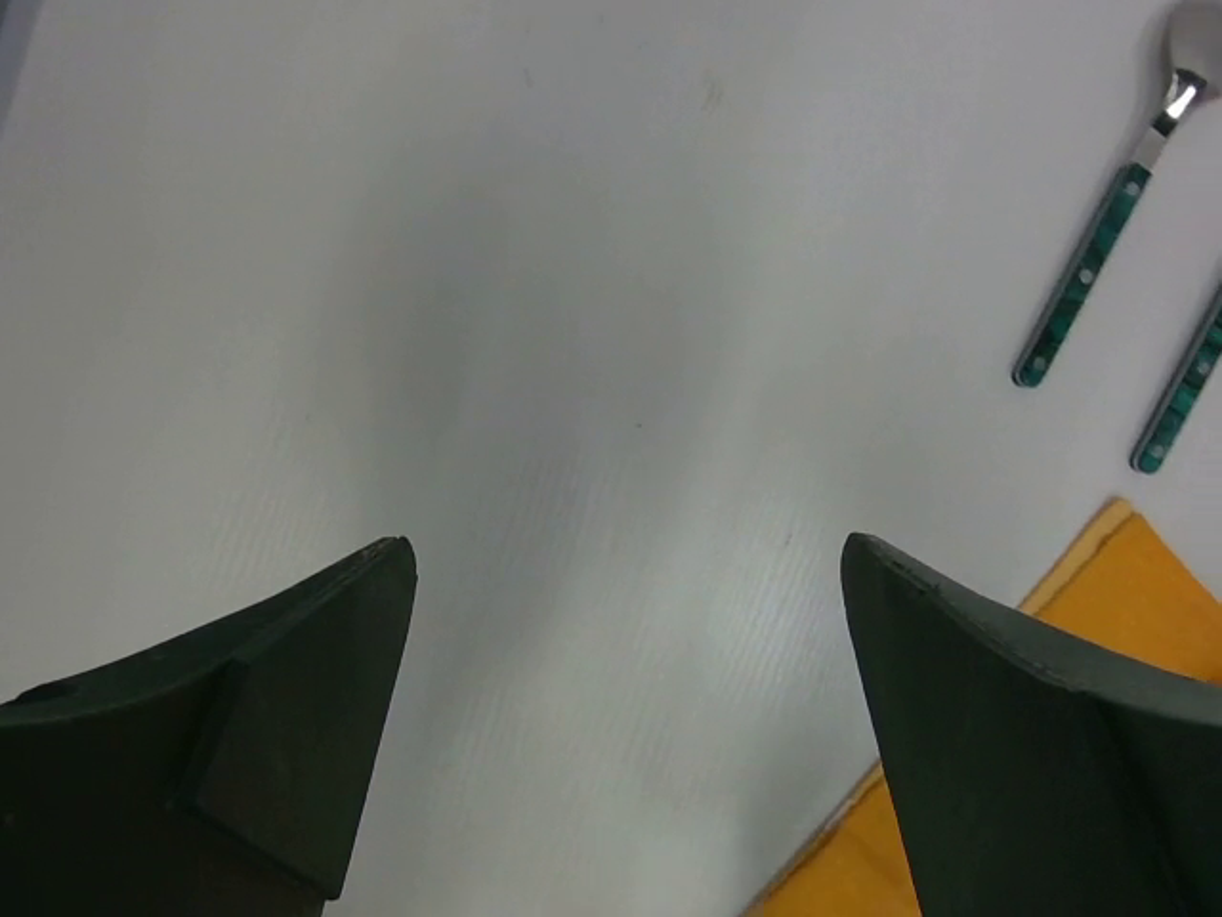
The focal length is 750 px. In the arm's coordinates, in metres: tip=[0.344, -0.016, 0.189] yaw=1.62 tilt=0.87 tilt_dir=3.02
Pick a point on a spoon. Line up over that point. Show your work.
Spoon: at (1186, 94)
Spot straight below the gripper: (551, 498)
Error right in the image ≈ 0.305 m
Error up in the image ≈ 0.189 m
Image right, in the arm's axes = (cos(yaw), sin(yaw)) = (cos(1.62), sin(1.62)) = (-0.049, 0.999)
Image up, in the arm's axes = (-sin(yaw), cos(yaw)) = (-0.999, -0.049)
Move = error right · image right + error up · image up = 0.305 · (-0.049, 0.999) + 0.189 · (-0.999, -0.049) = (-0.204, 0.295) m
Goal = tip + move = (0.344, -0.016) + (-0.204, 0.295) = (0.140, 0.279) m
Distance to move = √((-0.204)² + 0.295²) = 0.359 m
Lined up before the move (within 0.02 m)? 0.359 ≥ 0.02, so no
